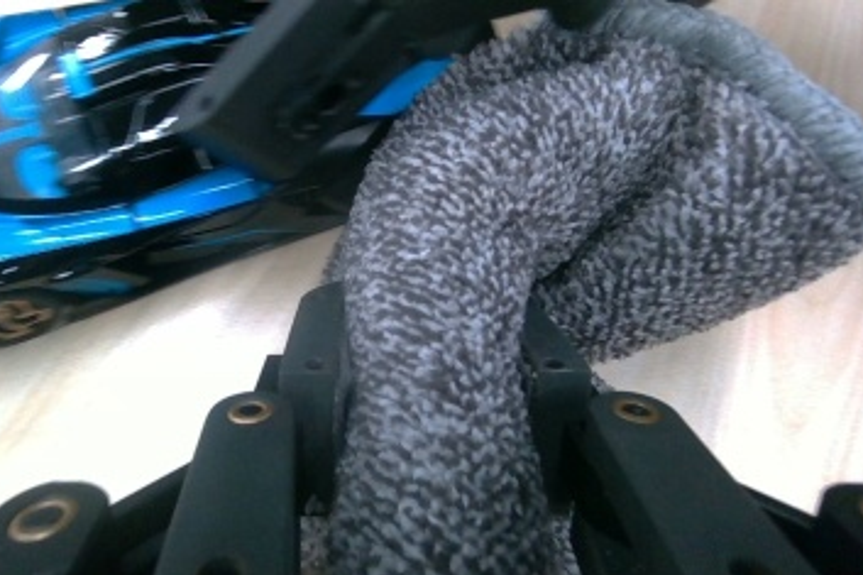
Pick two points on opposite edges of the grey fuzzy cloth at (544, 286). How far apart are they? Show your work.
Actual size: about 9.2 cm
Edges: (328, 535), (759, 40)
Apparent size = sqrt((759 - 328)^2 + (535 - 40)^2) = 656 px
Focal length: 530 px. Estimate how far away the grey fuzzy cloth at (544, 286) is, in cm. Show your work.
Distance from the camera = focal length * actual size / apparent size = 530 * 9.2 / 656 = 7.4 cm
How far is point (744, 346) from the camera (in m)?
0.14
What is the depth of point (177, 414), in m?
0.11
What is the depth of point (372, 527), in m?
0.06
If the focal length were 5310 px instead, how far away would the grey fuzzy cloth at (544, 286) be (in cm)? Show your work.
Distance from the camera = focal length * actual size / apparent size = 5310 * 9.2 / 656 = 74.5 cm
